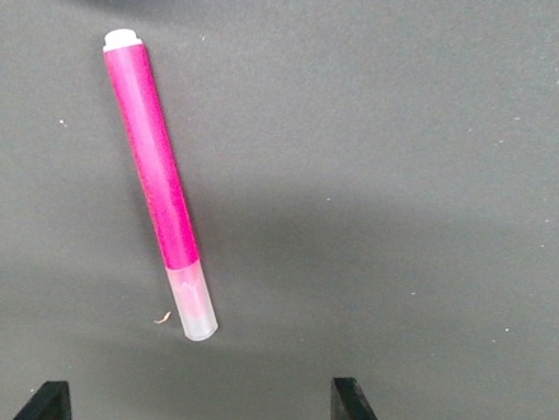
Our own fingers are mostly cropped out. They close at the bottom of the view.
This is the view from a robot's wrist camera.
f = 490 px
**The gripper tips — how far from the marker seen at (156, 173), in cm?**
9.4

